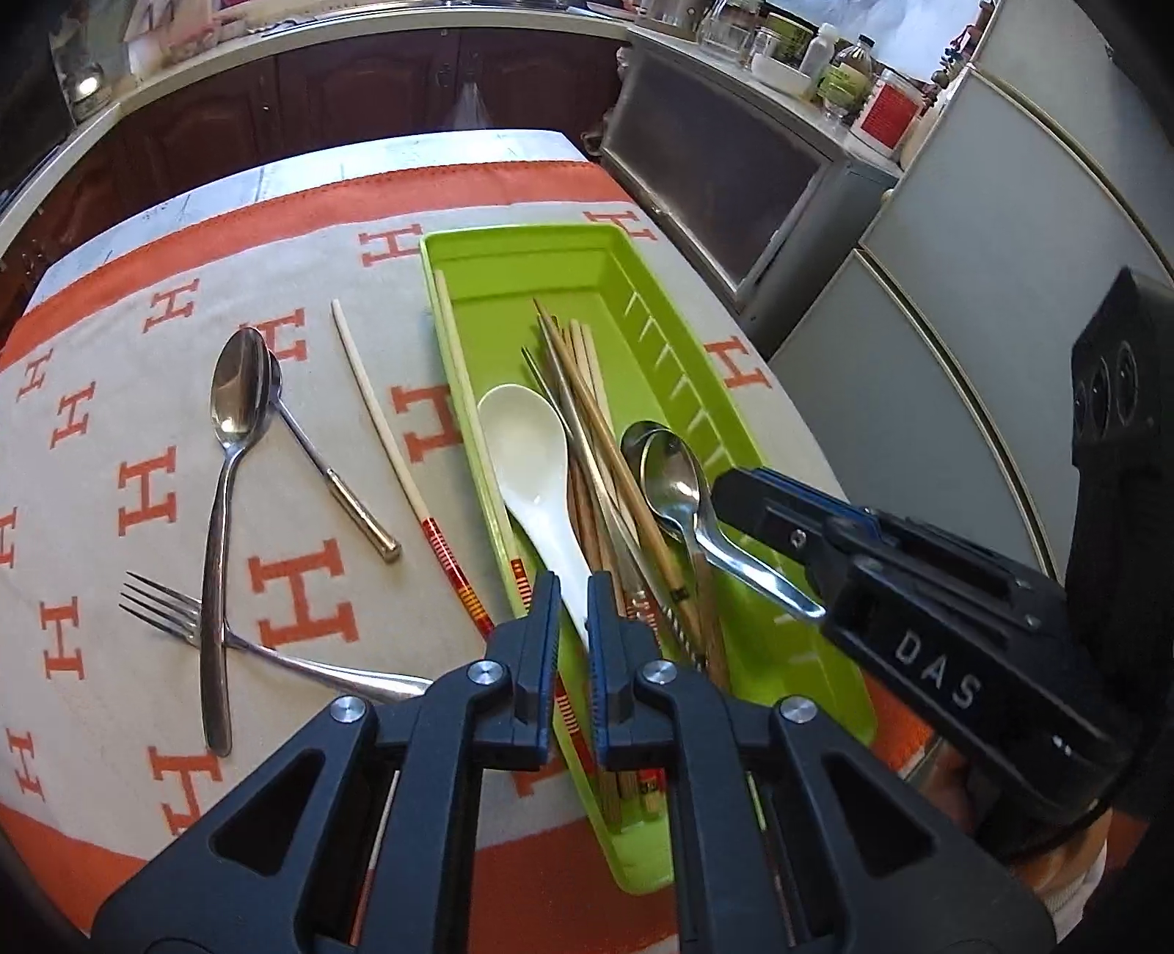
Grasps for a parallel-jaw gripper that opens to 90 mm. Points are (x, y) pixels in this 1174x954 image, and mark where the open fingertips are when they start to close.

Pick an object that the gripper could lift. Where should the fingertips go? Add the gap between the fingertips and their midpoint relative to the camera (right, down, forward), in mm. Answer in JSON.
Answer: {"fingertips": [[207, 392], [288, 392]], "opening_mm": 55, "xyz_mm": [-171, -36, 187]}

